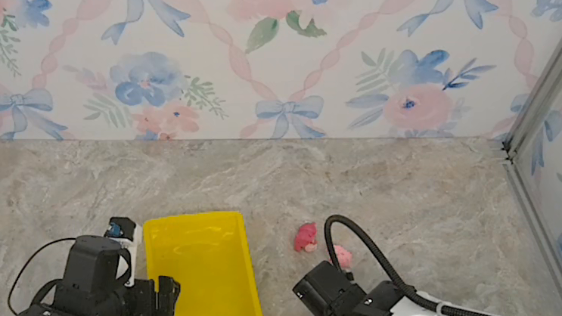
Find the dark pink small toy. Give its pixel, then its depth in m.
(306, 239), 1.030 m
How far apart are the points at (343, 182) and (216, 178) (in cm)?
26.2
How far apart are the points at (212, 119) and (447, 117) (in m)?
0.503
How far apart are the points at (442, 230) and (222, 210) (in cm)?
42.7
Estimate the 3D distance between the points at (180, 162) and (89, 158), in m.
0.194
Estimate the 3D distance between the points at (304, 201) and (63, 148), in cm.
52.5
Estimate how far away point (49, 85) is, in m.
1.144
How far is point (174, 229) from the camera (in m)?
1.057
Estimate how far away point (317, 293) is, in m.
0.736
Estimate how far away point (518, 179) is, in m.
1.210
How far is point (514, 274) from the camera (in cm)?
102.5
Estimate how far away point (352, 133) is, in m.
1.243
